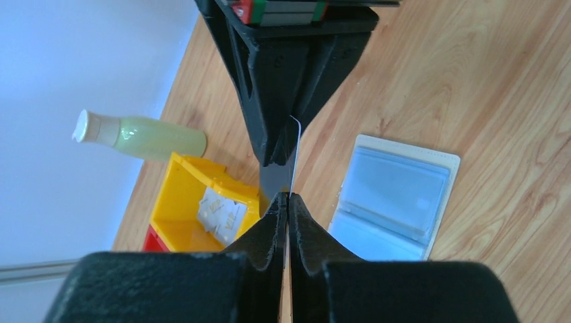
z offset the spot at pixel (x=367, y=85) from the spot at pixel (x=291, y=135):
7.0 in
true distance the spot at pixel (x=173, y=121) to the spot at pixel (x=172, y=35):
7.3 in
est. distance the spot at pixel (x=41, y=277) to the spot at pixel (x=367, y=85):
32.2 in
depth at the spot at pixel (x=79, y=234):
27.5 in
